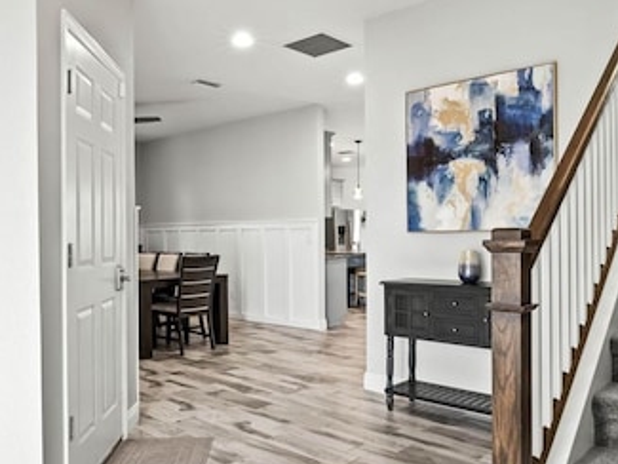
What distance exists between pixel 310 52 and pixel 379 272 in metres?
2.14

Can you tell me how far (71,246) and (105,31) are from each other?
1309mm

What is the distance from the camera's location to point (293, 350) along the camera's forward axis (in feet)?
19.4

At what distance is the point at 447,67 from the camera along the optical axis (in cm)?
403

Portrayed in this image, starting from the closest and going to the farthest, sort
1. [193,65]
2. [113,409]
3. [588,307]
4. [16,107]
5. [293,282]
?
[16,107] < [588,307] < [113,409] < [193,65] < [293,282]

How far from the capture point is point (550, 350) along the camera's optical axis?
78.8 inches

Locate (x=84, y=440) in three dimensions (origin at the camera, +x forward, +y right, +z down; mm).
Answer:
(2638, -1054, 975)

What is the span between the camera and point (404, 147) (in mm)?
4269

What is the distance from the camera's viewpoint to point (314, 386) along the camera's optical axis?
14.8 feet

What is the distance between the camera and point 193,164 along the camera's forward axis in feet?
28.7

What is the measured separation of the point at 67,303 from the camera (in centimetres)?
238

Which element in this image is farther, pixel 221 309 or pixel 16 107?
pixel 221 309

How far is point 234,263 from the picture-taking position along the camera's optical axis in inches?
322

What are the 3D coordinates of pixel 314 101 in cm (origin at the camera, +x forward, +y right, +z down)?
(709, 6, -162)

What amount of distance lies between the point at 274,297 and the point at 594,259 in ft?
18.1

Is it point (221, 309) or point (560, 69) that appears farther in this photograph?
point (221, 309)

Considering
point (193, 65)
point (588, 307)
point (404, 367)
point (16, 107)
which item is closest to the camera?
point (16, 107)

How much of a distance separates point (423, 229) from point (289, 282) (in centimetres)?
357

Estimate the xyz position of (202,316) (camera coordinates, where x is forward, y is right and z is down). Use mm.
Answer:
(6418, -1212, 955)

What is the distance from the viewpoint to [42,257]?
2.14 meters

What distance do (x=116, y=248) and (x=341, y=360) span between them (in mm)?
2909

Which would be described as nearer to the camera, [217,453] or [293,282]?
[217,453]

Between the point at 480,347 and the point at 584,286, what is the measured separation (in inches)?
48.1
